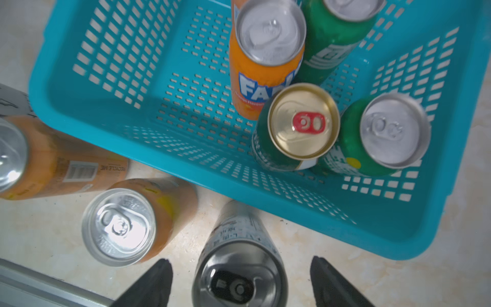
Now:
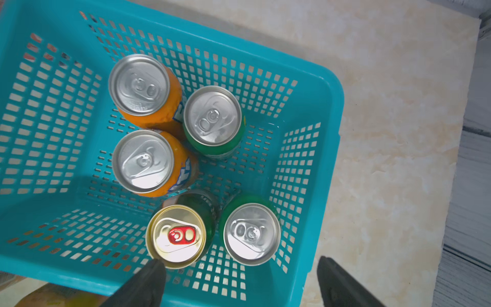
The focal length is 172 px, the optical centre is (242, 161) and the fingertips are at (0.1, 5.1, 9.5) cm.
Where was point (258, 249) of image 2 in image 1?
[400, 151]
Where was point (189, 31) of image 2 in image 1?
out of view
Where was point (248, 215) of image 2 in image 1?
[387, 110]
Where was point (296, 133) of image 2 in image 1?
[402, 59]
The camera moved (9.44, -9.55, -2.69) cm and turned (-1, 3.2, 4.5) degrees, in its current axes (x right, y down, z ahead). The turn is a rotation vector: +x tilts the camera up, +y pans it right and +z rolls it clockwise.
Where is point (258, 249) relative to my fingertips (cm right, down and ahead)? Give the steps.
In image 1: (400, 151)
Lens distortion: small
Without the rotation = (400, 151) rotated by (1, -3.2, -4.5) degrees = (382, 137)
Parallax in x = 382 - 258 = 124 px
Pixels from centre = 382 - 242 = 140 px
Depth = (focal length · move right - pixels from centre · move ahead) / parallax = (172 · 9.44 - 140 · (-2.69)) / 124 = (1623.68 - (-376.6)) / 124 = 2000.28 / 124 = 16.1 cm
Right of the camera ≈ 1.5 cm
Down from the camera ≈ 7.7 cm
From the fingertips = (right, down, depth) - fingertips = (1.5, 7.7, 16.1) - (0.1, 5.1, 9.5) = (1.4, 2.6, 6.6) cm
Between the fingers? no
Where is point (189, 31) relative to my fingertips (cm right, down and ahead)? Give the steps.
In image 1: out of view, so can't triangulate
Depth by eye ≈ 18.0 cm
Right of the camera ≈ -5.5 cm
Down from the camera ≈ -12.7 cm
From the fingertips = (right, down, depth) - fingertips = (-5.5, -12.7, 18.0) - (0.1, 5.1, 9.5) = (-5.6, -17.8, 8.5) cm
Between the fingers? no
